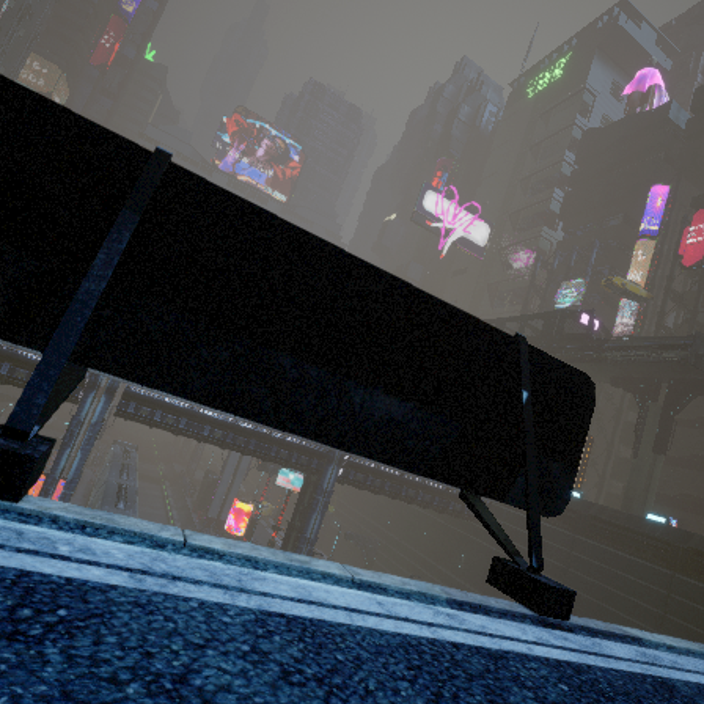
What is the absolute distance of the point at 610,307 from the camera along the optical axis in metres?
50.2

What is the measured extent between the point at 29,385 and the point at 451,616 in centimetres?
330

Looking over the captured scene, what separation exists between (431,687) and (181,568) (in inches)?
57.7

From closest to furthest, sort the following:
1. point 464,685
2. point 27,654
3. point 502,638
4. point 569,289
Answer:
1. point 27,654
2. point 464,685
3. point 502,638
4. point 569,289

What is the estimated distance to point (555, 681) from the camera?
9.61 ft

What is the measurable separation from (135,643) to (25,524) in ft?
4.43

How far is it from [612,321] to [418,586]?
5262 cm

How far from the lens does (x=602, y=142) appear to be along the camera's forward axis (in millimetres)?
56621

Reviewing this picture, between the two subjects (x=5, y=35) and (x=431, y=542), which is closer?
(x=431, y=542)

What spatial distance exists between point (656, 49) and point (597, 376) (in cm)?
6581

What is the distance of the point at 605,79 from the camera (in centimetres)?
7357

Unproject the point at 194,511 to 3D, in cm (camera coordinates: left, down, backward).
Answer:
(1712, 1752, -5574)

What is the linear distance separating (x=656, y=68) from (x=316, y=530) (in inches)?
3328

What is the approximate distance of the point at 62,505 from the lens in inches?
126

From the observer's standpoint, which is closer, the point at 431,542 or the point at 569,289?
the point at 431,542

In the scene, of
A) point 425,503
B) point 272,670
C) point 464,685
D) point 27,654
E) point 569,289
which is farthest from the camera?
point 569,289

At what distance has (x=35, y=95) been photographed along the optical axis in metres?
4.47

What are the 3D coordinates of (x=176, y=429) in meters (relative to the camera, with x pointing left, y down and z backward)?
(9.51, 4.29, -28.03)

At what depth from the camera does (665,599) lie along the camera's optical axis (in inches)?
907

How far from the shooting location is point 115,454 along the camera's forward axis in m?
53.5

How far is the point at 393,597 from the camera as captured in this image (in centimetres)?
368

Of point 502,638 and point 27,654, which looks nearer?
point 27,654

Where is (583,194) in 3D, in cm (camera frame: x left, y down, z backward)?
(-2648, -1791, -5616)
